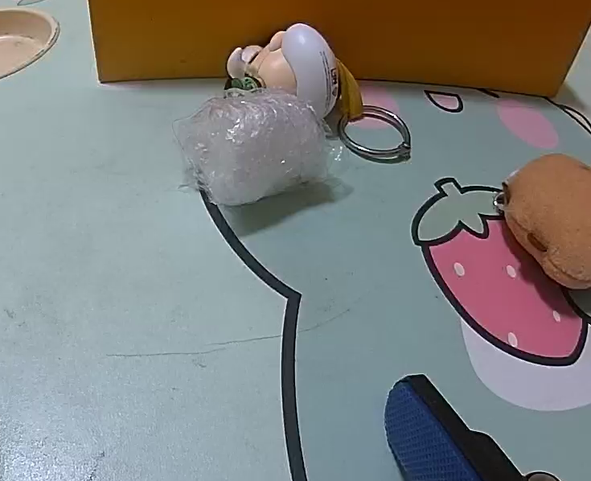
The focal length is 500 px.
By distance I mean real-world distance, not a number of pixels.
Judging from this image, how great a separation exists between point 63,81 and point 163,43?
0.149 feet

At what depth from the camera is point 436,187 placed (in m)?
0.175

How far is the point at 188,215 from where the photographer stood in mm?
146

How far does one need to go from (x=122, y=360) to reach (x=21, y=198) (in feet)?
0.216

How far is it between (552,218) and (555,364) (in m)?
0.044

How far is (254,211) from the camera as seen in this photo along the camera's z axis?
151 mm

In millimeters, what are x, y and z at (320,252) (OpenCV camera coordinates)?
(7, 3, 147)

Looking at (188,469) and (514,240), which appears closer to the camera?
(188,469)

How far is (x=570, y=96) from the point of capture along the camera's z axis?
25.3 cm

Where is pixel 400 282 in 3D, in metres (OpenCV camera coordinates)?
(0.032, 0.012, 0.145)

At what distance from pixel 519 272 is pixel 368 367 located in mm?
70

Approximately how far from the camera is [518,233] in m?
0.154

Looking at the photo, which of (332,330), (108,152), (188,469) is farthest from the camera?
(108,152)

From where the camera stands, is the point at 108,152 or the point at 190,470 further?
the point at 108,152

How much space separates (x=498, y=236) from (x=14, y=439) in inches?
6.36

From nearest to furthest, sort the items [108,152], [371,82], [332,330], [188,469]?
[188,469] → [332,330] → [108,152] → [371,82]

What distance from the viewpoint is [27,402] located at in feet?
0.331

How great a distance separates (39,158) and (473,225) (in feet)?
0.494

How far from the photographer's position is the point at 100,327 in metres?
0.118

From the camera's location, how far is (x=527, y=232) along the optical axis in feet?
0.489

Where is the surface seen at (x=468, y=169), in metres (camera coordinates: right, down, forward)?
(0.069, -0.027, 0.186)

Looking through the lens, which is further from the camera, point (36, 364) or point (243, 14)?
point (243, 14)

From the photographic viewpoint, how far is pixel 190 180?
0.155 meters
